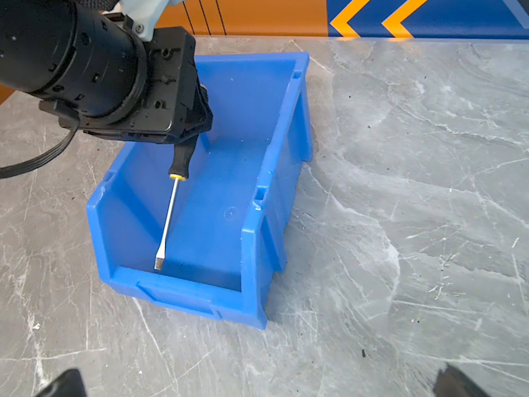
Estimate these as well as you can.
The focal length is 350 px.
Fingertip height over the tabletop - 21.4 centimetres
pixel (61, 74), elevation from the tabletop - 23.6 centimetres
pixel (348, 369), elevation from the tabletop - 0.0 centimetres
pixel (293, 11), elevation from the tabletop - 2.1 centimetres
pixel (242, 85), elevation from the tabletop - 8.3 centimetres
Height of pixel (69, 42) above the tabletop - 24.6 centimetres
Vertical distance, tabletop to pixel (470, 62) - 0.0 centimetres
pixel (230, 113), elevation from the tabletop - 4.3 centimetres
